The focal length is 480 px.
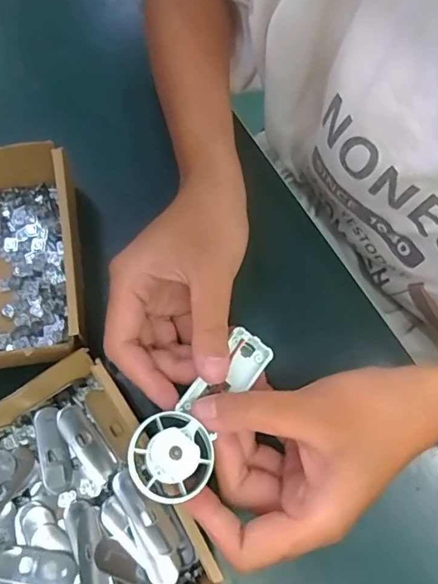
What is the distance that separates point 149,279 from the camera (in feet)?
0.807

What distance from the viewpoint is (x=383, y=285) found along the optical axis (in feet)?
1.279

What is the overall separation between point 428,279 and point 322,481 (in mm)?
177

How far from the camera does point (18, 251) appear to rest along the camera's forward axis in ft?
1.091

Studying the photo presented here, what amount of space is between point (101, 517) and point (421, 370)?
19.1 cm

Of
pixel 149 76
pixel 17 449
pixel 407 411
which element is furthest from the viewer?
pixel 149 76

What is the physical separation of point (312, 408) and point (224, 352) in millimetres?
48

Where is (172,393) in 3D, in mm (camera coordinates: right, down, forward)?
(-25, 50, 248)

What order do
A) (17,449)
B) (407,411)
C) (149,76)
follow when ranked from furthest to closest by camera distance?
(149,76)
(17,449)
(407,411)

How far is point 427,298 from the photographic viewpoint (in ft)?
1.160

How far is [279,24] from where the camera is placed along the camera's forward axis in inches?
11.89

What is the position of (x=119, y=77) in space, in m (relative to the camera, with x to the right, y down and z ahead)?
(-0.088, -0.188, 0.401)

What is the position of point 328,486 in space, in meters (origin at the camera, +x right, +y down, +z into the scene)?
(0.046, 0.084, 0.222)

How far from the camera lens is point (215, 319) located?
0.247m

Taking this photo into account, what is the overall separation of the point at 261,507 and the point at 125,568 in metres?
0.088

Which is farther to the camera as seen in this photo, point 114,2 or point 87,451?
point 114,2

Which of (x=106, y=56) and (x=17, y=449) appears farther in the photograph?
(x=106, y=56)

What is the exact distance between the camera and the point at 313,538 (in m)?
0.220

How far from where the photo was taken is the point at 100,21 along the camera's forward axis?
16.31 inches

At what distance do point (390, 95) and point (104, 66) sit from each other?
25.4 cm

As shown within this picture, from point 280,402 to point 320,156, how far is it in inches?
7.32

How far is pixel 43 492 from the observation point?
0.949ft

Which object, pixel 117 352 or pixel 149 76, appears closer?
pixel 117 352
